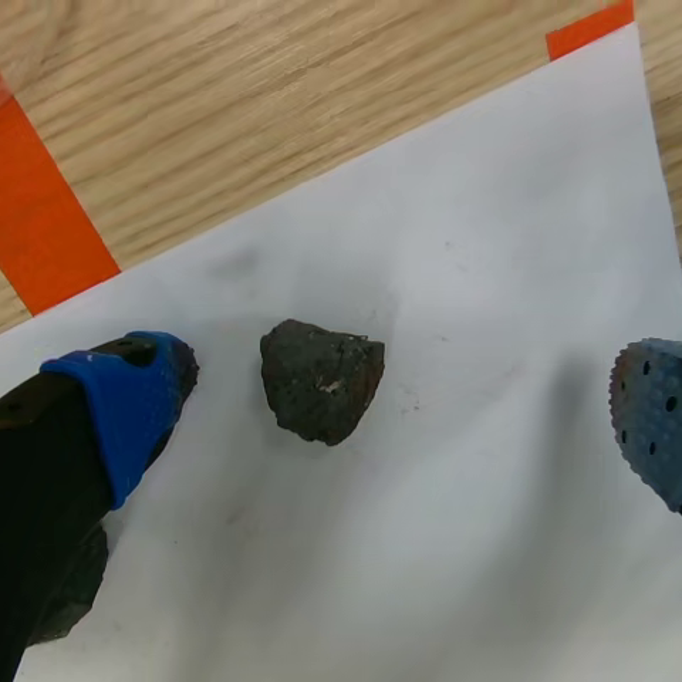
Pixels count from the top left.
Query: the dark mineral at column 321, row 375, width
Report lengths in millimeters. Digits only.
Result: 23
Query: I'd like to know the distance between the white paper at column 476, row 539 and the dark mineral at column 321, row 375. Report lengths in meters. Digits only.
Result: 0.074
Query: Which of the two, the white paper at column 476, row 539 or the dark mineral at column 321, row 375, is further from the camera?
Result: white paper
